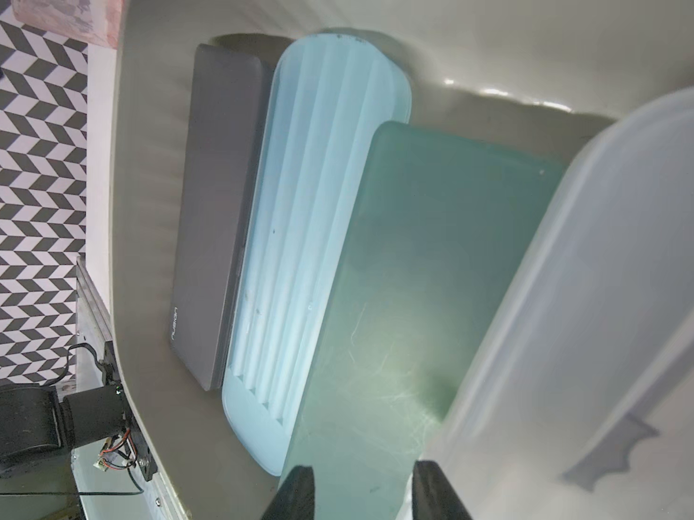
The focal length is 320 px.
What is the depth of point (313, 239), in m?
0.15
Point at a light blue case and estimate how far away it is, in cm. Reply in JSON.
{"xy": [341, 91], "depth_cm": 13.3}
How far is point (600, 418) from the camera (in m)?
0.10
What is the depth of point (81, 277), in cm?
58.0
